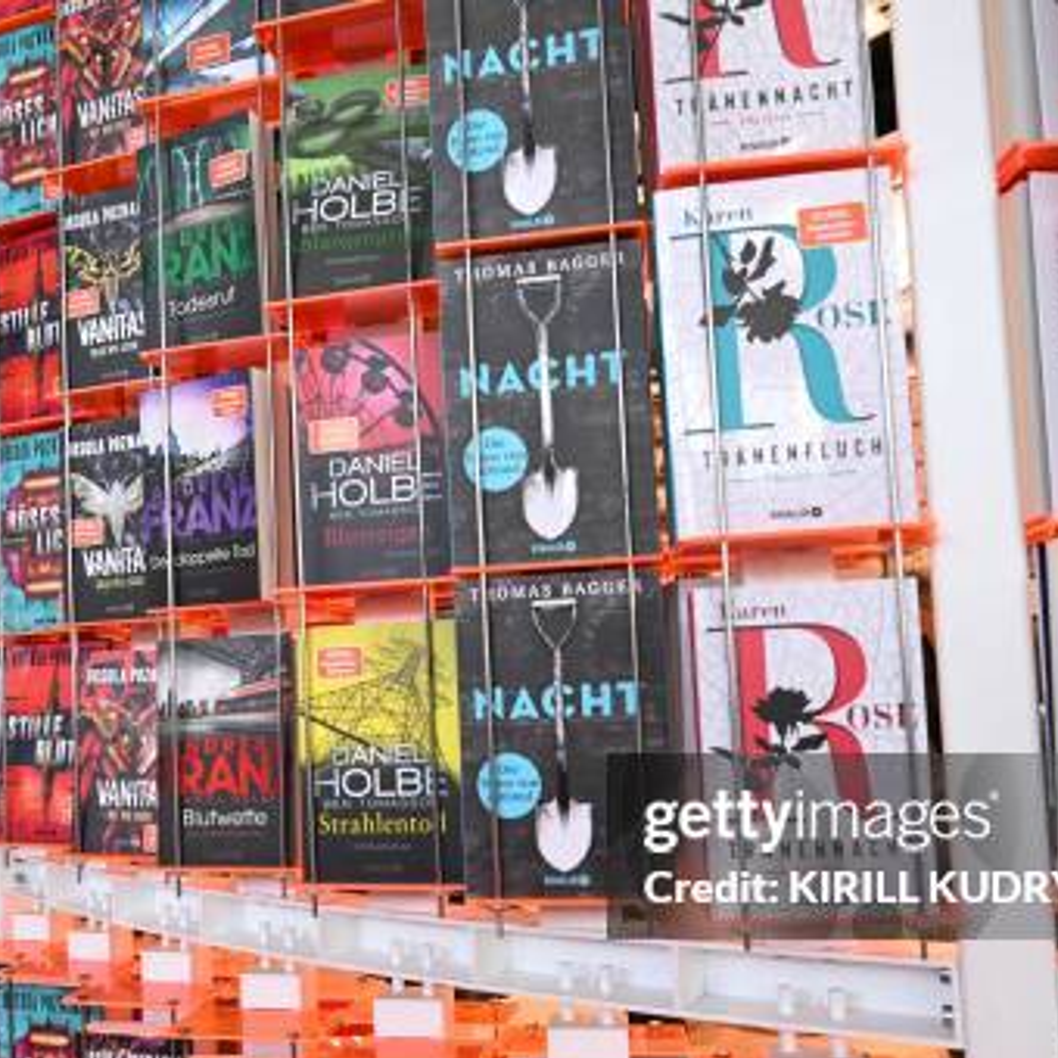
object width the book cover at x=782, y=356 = 0.16m.
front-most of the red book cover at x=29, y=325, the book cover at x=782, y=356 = The book cover.
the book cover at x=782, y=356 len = 0.23m.
